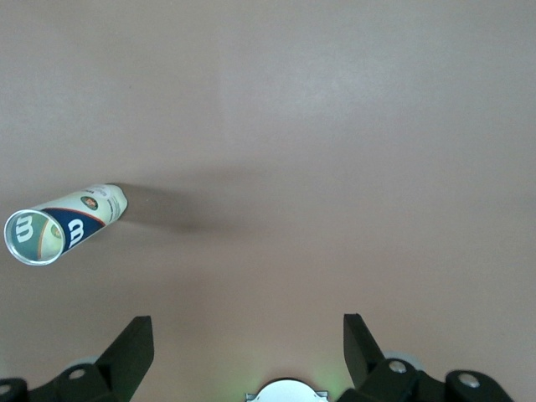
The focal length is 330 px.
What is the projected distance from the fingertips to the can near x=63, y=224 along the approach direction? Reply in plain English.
0.259 m more.
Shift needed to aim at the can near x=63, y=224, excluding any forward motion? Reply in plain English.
It needs 0.256 m left and 0.001 m up.
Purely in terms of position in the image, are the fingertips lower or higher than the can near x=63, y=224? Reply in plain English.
In the image, the fingertips appear lower than the can near x=63, y=224.
